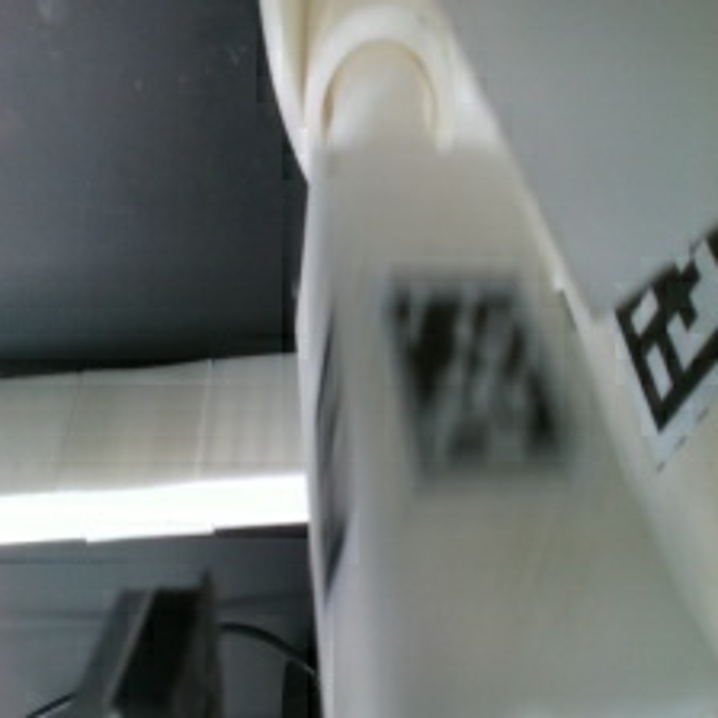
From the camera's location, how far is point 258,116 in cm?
14.5

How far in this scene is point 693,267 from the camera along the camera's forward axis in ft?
0.275

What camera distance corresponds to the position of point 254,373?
0.623 ft

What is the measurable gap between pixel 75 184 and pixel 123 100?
0.089 ft

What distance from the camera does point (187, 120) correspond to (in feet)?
0.476

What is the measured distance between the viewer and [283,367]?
0.190 metres

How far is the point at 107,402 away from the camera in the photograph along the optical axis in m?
0.190

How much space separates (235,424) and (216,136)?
0.061 metres

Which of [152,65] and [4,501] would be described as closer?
[152,65]

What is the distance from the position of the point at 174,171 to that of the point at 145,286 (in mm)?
34

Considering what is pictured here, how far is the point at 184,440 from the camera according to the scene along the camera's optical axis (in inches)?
7.14

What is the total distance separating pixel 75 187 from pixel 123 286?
0.085 ft

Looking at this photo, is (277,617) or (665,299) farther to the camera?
(277,617)

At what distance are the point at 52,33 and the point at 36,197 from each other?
3.8cm

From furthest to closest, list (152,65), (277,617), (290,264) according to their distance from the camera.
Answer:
(277,617)
(290,264)
(152,65)

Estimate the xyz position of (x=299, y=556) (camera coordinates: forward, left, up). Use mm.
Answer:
(269, 34, -61)

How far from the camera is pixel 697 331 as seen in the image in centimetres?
8.3

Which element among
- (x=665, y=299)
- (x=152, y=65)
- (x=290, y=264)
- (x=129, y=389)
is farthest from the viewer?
(x=129, y=389)

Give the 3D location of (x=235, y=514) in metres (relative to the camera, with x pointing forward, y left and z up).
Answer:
(0.185, 0.047, -0.033)

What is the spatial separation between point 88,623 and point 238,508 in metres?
0.185

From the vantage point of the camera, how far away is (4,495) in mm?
181

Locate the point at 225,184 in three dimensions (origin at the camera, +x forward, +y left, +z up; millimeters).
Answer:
(156, 42, 29)

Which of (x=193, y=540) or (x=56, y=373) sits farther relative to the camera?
(x=193, y=540)
